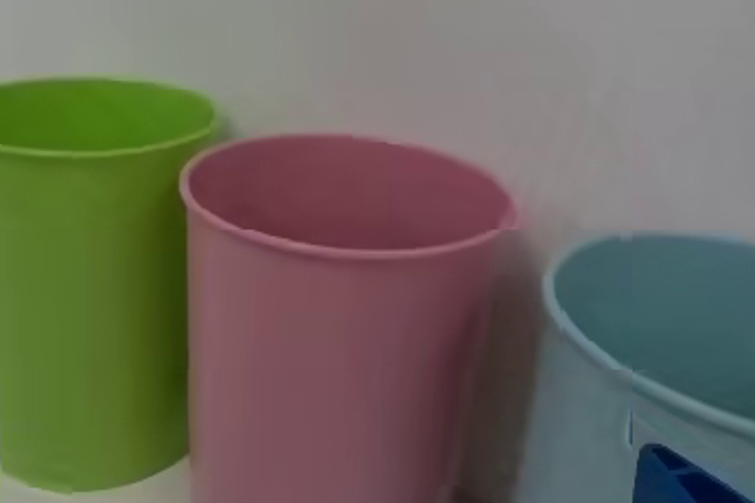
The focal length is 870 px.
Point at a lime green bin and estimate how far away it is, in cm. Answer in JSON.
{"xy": [79, 274], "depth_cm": 46.9}
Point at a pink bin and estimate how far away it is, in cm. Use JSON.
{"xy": [342, 383], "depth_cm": 38.0}
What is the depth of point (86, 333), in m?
0.487
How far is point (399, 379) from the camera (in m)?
0.384
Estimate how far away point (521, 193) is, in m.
0.462
